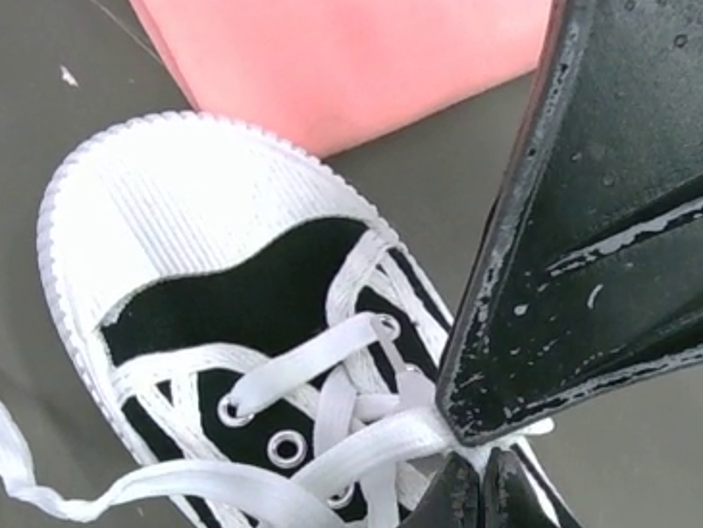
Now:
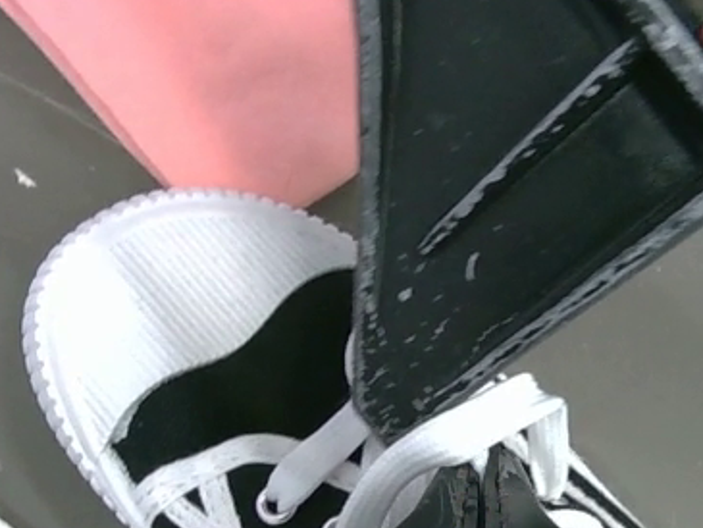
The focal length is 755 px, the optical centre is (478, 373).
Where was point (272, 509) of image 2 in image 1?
[231, 413]
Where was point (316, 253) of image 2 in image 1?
[320, 198]
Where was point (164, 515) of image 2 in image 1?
[135, 399]
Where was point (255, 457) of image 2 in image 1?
[226, 364]
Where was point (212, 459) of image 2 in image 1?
[189, 358]
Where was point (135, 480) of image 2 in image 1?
[116, 363]
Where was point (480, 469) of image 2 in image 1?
moved
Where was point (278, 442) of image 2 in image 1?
[250, 355]
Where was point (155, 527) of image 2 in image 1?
[124, 408]
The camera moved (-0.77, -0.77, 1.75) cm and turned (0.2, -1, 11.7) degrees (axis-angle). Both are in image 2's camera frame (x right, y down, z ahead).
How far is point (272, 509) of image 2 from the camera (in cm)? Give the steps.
Match in image 1: (231, 413)
Lens distortion: small
With the camera's turn undone = (231, 413) rotated by (-0.2, 1, -11.7) degrees = (259, 463)
Shift in y = 463 − 509 = -46 px
Pixels from centre = 463 − 373 = 90 px
Depth = (focal length × move down − pixels from centre × move ahead) / shift = (755 × (-0.77) − 90 × 1.75) / (-46) = (-581.35 − 157.5) / (-46) = -738.85 / (-46) = 16.1 cm
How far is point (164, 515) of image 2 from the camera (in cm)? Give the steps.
Match in image 1: (135, 399)
Lens distortion: small
With the camera's turn undone = (135, 399) rotated by (-0.2, 1, -11.7) degrees = (163, 469)
Shift in y = 469 − 515 = -46 px
Pixels from centre = 469 − 373 = 96 px
Depth = (focal length × move down − pixels from centre × move ahead) / shift = (755 × (-0.77) − 96 × 1.75) / (-46) = (-581.35 − 168) / (-46) = -749.35 / (-46) = 16.3 cm
